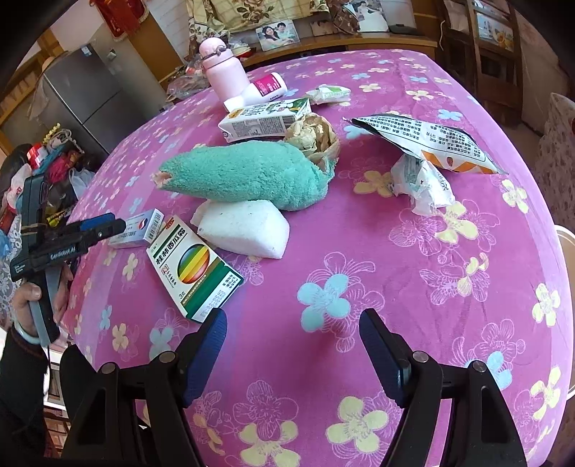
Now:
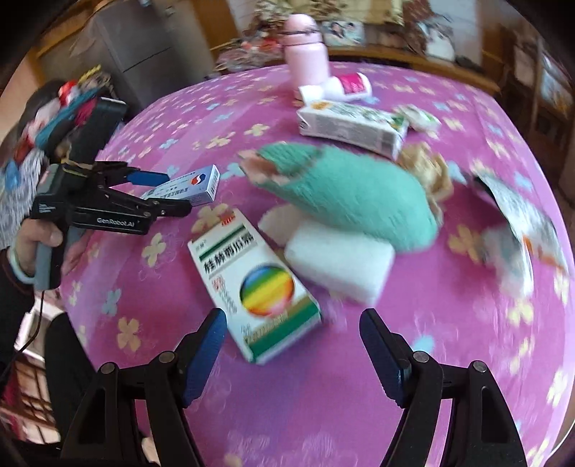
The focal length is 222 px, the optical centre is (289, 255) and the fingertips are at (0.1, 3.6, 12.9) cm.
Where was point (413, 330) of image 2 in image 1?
[324, 273]
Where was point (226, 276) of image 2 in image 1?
[169, 263]
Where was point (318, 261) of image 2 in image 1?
[216, 230]
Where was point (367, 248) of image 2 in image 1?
[247, 210]
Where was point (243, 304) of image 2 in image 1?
[179, 278]
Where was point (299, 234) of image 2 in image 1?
[204, 215]
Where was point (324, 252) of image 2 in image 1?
[219, 223]
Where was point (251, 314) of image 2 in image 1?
[184, 284]
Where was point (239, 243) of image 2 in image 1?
[176, 237]
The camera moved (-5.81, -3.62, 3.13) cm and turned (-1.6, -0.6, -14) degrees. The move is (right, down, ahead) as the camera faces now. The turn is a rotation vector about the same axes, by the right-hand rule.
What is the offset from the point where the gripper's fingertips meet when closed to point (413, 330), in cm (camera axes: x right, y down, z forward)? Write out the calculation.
Same point in image 1: (324, 273)
Lens distortion: too large to triangulate
Depth ≈ 12.2 cm
Right of the camera ≈ 8.0 cm
Down from the camera ≈ 4.9 cm
Offset = (right, down, depth) - fingertips = (8.0, 4.9, 12.2) - (0.1, 3.6, 12.9) = (7.9, 1.3, -0.7) cm
Between the fingers? no
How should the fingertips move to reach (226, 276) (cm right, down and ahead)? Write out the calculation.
Same point in image 1: (169, 263)
Lens distortion: too large to triangulate
Depth ≈ 13.9 cm
Right of the camera ≈ -4.1 cm
Down from the camera ≈ 1.4 cm
Offset = (right, down, depth) - fingertips = (-4.1, 1.4, 13.9) - (0.1, 3.6, 12.9) = (-4.2, -2.2, 1.0) cm
Between the fingers? no
